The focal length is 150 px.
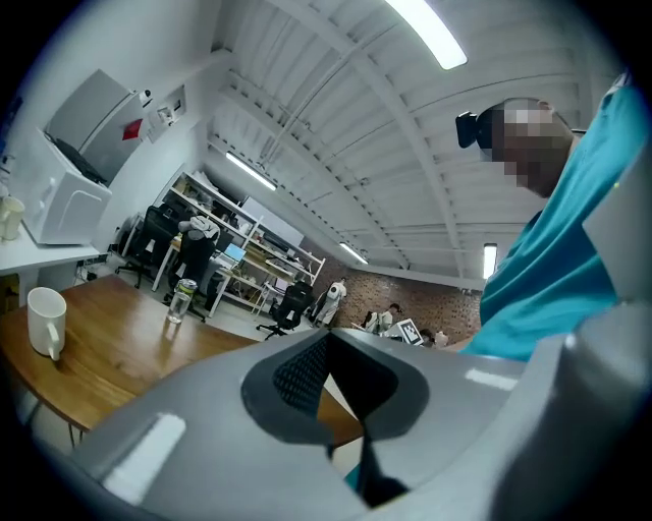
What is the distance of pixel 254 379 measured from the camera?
51mm

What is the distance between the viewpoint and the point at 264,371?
0.06 m

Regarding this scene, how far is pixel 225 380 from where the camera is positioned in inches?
1.84

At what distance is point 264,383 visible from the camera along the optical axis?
50 mm

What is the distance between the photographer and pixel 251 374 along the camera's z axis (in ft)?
0.17

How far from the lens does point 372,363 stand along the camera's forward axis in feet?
0.22
